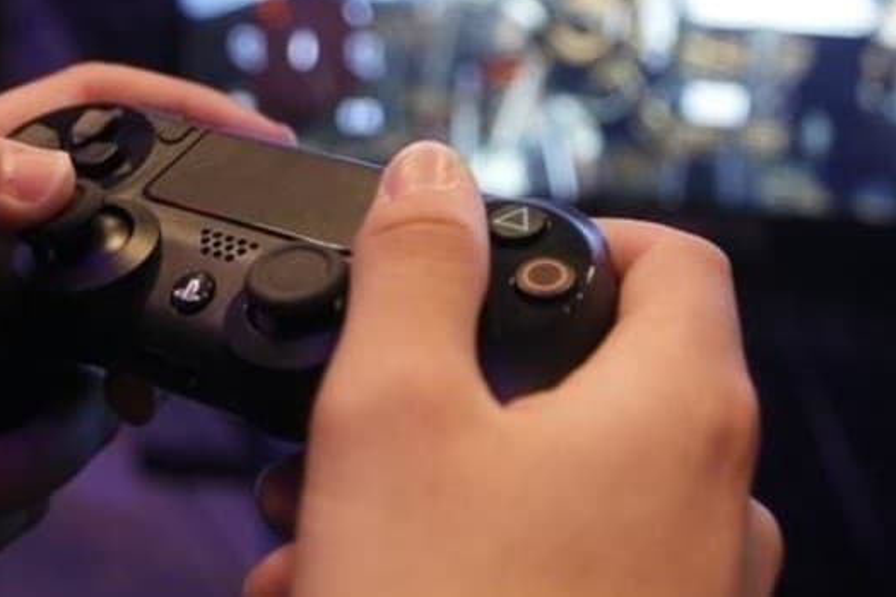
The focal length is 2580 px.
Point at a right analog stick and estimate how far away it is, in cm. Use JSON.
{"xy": [296, 291], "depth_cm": 45.0}
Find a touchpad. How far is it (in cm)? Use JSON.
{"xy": [271, 187], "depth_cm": 49.7}
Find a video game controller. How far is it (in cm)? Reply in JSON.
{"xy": [170, 300], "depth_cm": 47.9}
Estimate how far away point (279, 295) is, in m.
0.450
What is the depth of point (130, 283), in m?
0.483
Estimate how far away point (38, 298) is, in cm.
49.4
